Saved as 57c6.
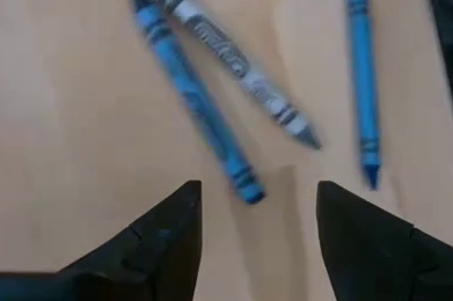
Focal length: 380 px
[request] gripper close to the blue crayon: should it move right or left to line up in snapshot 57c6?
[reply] left
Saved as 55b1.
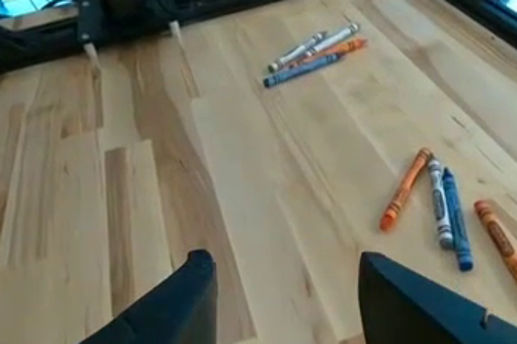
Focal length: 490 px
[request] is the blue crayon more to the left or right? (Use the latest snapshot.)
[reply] right
